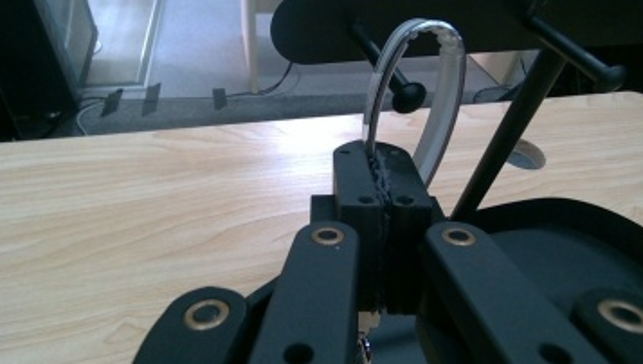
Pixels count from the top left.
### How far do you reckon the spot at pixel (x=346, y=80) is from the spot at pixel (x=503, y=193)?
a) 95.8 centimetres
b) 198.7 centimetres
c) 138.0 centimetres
c) 138.0 centimetres

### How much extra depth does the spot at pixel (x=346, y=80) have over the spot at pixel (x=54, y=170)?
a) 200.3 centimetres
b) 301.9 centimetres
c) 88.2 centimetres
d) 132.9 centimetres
d) 132.9 centimetres

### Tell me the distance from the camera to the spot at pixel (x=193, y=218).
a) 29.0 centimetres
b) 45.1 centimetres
a) 29.0 centimetres

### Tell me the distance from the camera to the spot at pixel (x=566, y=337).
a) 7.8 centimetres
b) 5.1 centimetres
b) 5.1 centimetres

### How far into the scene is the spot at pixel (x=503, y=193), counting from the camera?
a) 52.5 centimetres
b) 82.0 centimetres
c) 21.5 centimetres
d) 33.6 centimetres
d) 33.6 centimetres

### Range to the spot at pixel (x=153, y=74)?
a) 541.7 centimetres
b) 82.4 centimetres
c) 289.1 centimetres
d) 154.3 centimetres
d) 154.3 centimetres

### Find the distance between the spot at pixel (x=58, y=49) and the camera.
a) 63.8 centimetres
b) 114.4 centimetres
b) 114.4 centimetres

